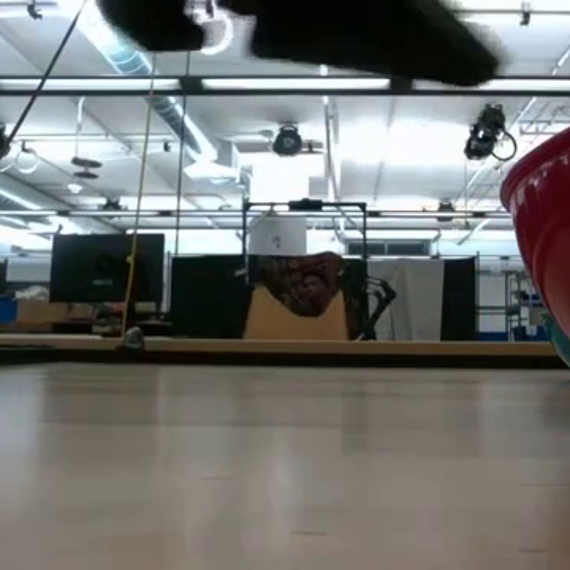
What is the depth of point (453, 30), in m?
0.171
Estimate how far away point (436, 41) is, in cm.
17.4
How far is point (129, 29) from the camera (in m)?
0.146
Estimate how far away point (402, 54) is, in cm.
17.8
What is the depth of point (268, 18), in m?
0.169
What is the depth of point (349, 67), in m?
0.184
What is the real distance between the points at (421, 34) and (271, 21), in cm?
5.0
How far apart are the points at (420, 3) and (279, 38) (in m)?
0.049
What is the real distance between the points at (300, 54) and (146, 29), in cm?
5.8
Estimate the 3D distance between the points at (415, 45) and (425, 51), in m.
0.004
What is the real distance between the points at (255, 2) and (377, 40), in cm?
4.2
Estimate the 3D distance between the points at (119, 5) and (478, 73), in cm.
11.4
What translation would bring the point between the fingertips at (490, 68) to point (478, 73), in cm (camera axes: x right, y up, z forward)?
-0.8, -0.8, -1.5
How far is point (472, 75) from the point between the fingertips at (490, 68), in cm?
1.9
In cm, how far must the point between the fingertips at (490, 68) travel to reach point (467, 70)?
2.0
